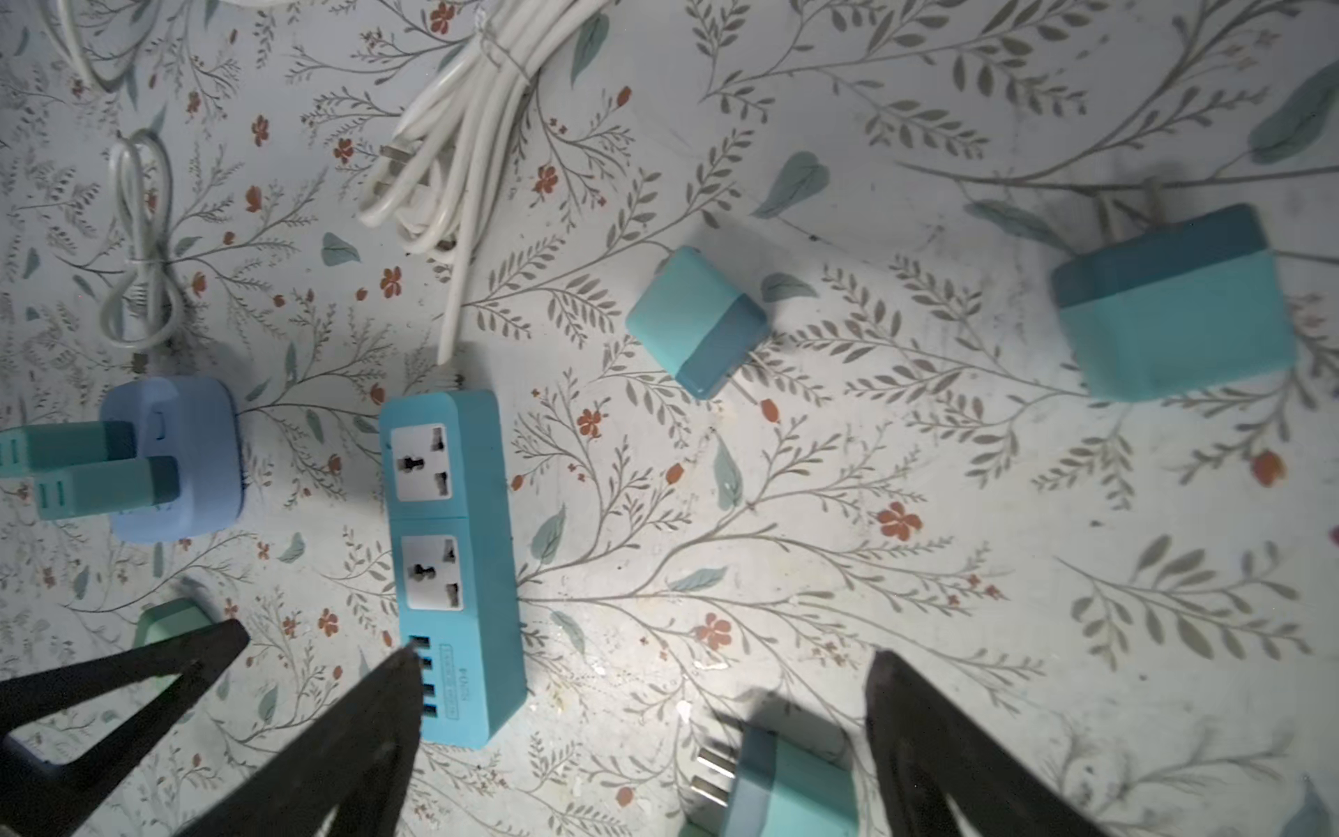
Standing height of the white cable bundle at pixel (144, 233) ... 1.5 centimeters
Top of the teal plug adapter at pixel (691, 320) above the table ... 2.7 centimeters
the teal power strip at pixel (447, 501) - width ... 5.7 centimeters
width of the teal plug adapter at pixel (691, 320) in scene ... 4.7 centimeters
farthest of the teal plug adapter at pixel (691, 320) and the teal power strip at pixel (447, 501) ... the teal power strip
